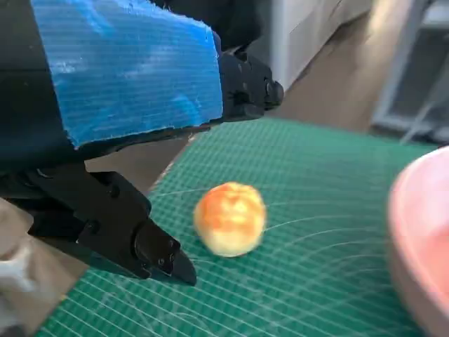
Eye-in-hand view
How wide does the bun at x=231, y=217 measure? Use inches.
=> 2.9 in.
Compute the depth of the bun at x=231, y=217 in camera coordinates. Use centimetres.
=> 26.3 cm.
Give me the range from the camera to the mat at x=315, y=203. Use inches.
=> 12.6 in.
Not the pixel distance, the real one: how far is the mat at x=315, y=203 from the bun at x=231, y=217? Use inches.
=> 4.6 in.
